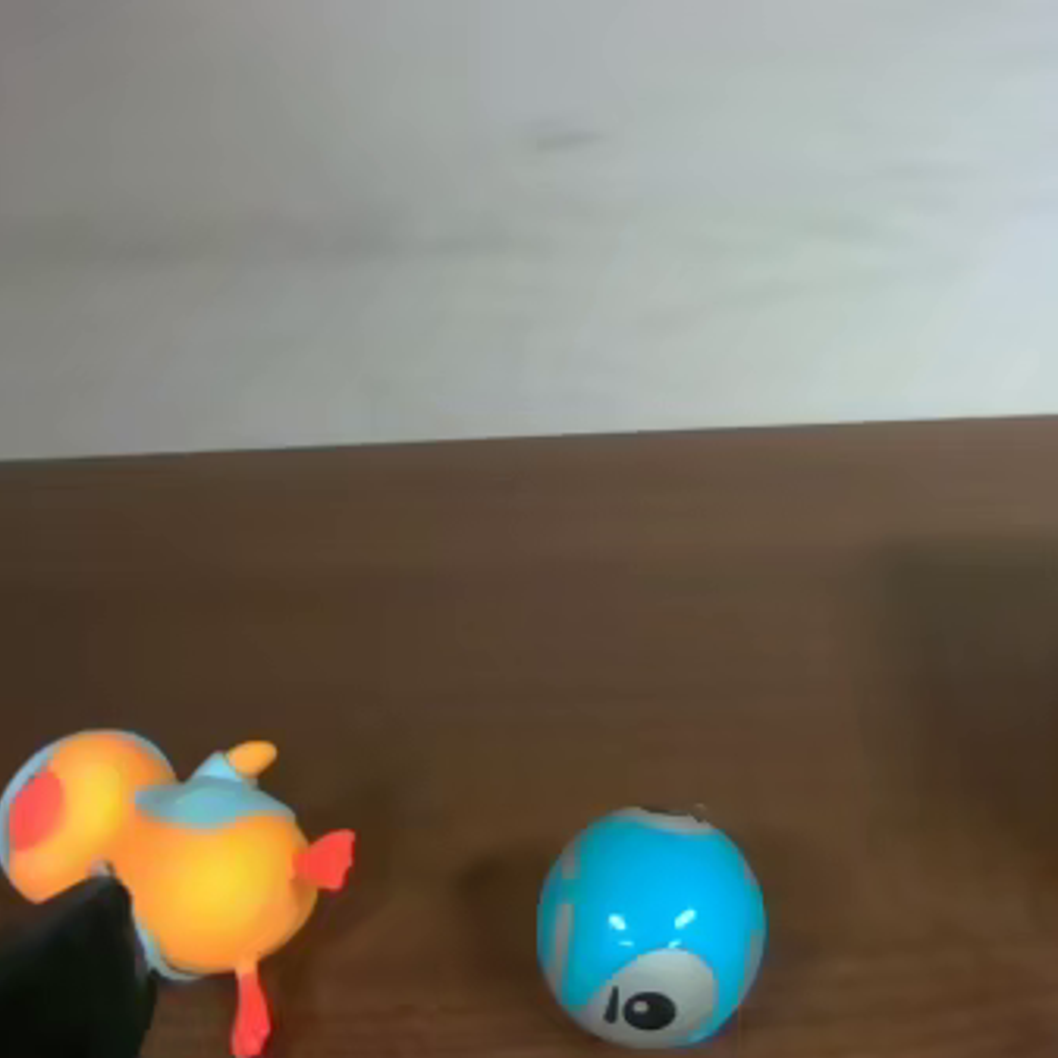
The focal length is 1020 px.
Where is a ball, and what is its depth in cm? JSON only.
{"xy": [648, 896], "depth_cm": 24.4}
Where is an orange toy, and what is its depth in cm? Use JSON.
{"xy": [202, 846], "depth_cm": 27.3}
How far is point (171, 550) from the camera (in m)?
0.519
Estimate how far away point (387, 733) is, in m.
0.387
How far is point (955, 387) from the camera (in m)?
0.611
